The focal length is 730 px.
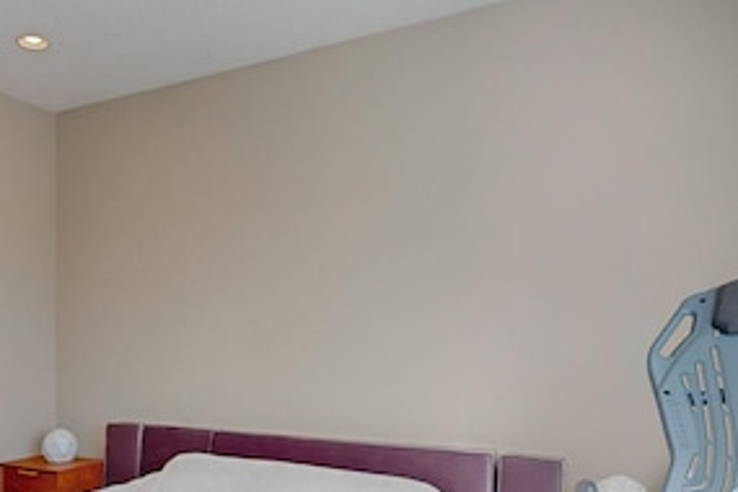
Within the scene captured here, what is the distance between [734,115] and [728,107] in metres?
0.04

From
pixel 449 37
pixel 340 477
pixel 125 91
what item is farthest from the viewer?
pixel 125 91

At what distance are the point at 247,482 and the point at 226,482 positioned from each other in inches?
4.0

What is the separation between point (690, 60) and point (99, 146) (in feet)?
10.4

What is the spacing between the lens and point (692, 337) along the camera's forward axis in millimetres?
1817

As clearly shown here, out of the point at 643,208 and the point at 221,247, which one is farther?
the point at 221,247

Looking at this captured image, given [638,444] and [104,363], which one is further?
[104,363]

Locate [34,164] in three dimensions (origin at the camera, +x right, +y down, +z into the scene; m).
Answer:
(-2.16, -0.53, 4.50)

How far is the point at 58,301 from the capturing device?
4.53 meters

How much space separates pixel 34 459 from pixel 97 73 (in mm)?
2334

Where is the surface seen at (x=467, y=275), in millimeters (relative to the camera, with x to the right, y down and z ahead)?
(420, 155, 3513)

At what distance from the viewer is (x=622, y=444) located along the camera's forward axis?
318cm

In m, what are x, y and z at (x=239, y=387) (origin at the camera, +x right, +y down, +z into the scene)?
(-0.72, 0.78, 3.89)

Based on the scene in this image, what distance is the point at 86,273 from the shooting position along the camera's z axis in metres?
4.46

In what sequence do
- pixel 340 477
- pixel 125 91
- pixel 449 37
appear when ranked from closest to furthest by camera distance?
pixel 340 477, pixel 449 37, pixel 125 91

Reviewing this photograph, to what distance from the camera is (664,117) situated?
11.0ft

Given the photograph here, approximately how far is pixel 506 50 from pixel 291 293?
4.96ft

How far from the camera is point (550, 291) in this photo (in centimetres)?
338

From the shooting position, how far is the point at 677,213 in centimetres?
327

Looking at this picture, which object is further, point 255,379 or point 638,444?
point 255,379

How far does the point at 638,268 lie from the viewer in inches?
129

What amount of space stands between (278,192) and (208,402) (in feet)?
4.02

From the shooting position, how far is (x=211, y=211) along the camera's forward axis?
13.5 ft
